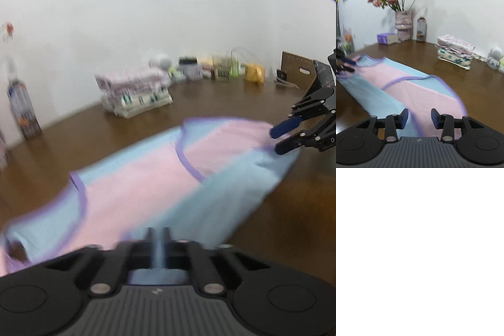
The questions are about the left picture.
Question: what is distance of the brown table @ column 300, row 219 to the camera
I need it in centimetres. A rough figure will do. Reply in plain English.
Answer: The estimated depth of the brown table @ column 300, row 219 from the camera is 19 centimetres.

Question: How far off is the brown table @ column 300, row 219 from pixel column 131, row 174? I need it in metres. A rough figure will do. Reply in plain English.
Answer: In the real scene, pixel column 131, row 174 and the brown table @ column 300, row 219 are separated by 0.24 metres, point to point.

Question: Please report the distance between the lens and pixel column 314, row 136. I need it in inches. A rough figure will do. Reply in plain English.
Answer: Seen from the camera, pixel column 314, row 136 lies at a depth of 8 inches.

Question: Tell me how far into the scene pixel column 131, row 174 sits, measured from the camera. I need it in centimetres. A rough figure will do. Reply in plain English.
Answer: The distance between the lens and pixel column 131, row 174 is 28 centimetres.

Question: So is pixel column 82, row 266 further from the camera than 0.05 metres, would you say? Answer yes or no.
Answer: yes

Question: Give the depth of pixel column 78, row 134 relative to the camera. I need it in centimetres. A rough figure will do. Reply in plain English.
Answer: The distance from the camera to pixel column 78, row 134 is 42 centimetres.

